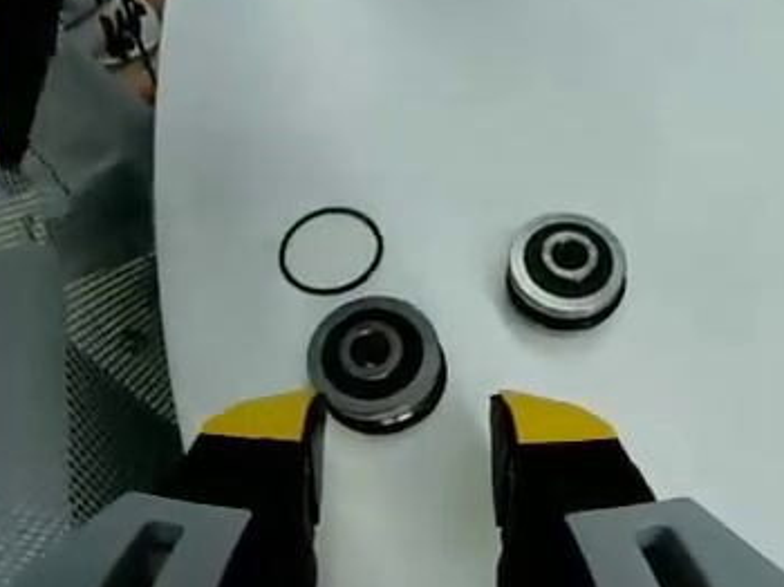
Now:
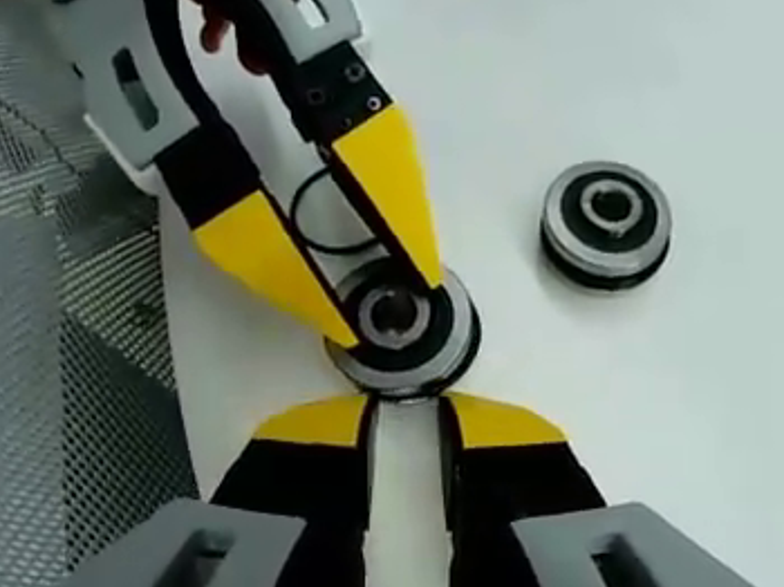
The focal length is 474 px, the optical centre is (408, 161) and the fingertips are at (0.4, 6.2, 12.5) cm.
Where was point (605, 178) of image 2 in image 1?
[565, 229]
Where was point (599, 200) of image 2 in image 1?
[558, 250]
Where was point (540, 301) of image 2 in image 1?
[505, 340]
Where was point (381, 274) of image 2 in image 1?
[361, 313]
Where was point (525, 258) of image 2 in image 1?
[491, 301]
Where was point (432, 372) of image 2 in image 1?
[401, 404]
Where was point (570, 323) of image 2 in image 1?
[532, 360]
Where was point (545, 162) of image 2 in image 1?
[513, 211]
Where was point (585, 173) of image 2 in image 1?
[547, 225]
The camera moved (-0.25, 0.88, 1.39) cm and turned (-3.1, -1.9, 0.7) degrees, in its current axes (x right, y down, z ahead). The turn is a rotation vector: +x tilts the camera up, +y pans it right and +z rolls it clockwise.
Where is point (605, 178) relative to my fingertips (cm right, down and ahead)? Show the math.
Same point in image 1: (565, 229)
Lens distortion: too large to triangulate
Depth by eye ~ 14.5 cm
Right of the camera ~ 6.4 cm
Down from the camera ~ 0.6 cm
From the fingertips = (right, down, depth) - fingertips = (6.4, 0.6, 14.5) - (0.4, 6.2, 12.5) = (6.0, -5.6, 2.0) cm
Between the fingers? no
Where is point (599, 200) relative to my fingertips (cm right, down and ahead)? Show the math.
Same point in image 1: (558, 250)
Lens distortion: too large to triangulate
Depth by eye ~ 13.8 cm
Right of the camera ~ 5.9 cm
Down from the camera ~ 1.2 cm
From the fingertips = (right, down, depth) - fingertips = (5.9, 1.2, 13.8) - (0.4, 6.2, 12.5) = (5.5, -5.0, 1.3) cm
Between the fingers? no
